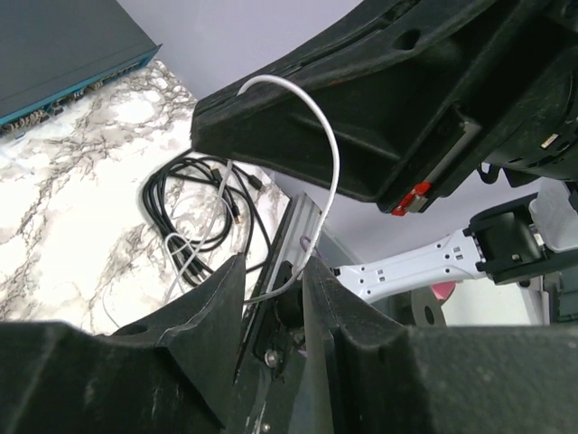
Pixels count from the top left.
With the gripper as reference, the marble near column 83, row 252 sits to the left.
